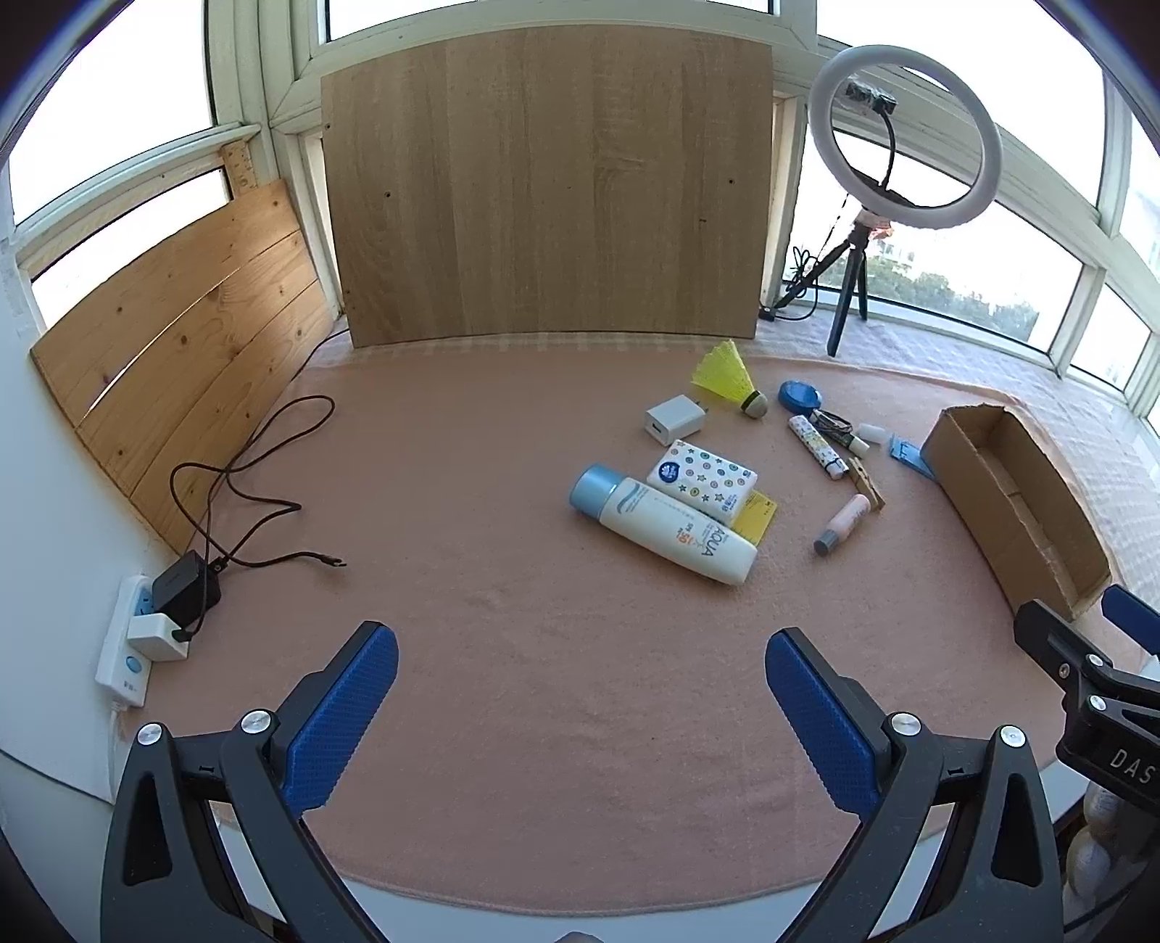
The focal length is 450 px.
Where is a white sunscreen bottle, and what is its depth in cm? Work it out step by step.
Position in the image: (626, 505)
Endpoints: (576, 482), (749, 568)
Span in the image = sqrt((749 - 576)**2 + (568 - 482)**2) = 193 px
Real span ~ 14.4 cm
Depth = focal length * real span / span in the image = 450 * 14.4 / 193 = 33.6 cm
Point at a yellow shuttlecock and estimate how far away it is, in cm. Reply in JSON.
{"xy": [723, 374], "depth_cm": 42.0}
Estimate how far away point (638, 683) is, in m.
0.265
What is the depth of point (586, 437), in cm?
41.4
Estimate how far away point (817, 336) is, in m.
0.556
